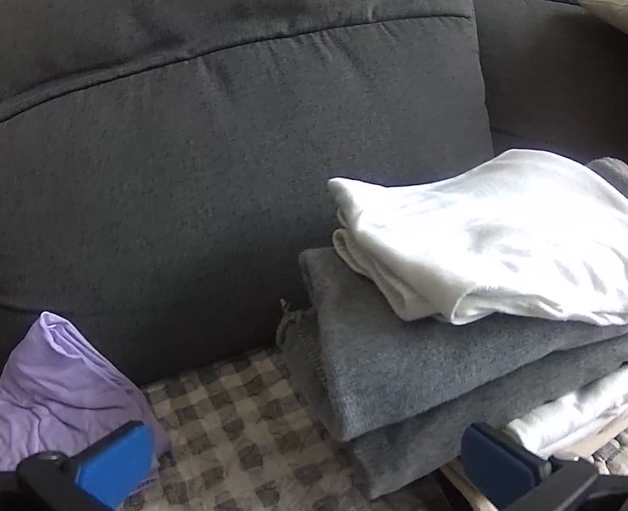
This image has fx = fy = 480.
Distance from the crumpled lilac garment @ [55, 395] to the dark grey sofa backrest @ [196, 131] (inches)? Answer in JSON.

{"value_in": 10.6}

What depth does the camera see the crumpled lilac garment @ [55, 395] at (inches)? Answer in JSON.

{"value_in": 14.3}

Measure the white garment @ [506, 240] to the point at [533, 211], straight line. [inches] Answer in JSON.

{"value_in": 1.9}

